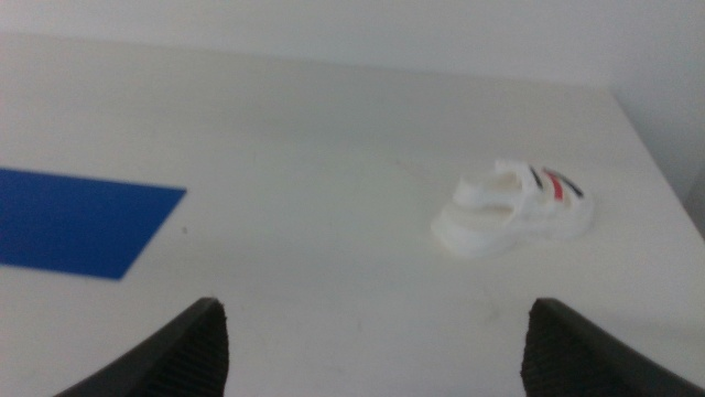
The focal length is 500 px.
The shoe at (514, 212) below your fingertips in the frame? No.
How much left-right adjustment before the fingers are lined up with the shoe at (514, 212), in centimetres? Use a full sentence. Taken left-right from the claw, the shoe at (514, 212) is located 10.2 centimetres right.
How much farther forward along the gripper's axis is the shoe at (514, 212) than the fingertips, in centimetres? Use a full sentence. Along the tool axis, the shoe at (514, 212) sits beyond the tool tip by 21.3 centimetres.
